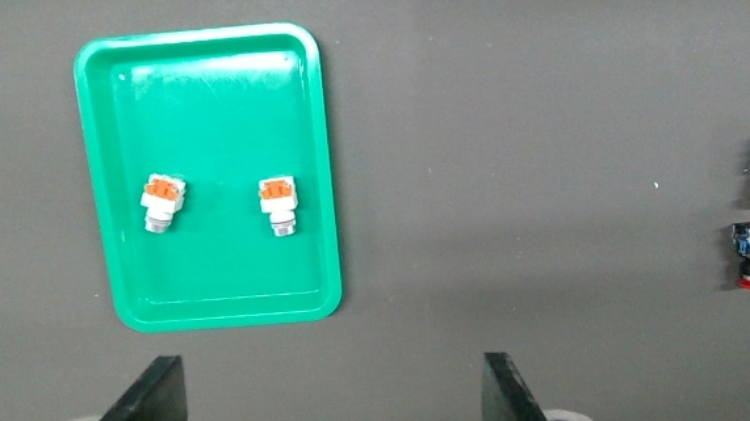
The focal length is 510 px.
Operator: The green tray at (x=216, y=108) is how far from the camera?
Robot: 574 mm.
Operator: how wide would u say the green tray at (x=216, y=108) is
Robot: 266 mm.
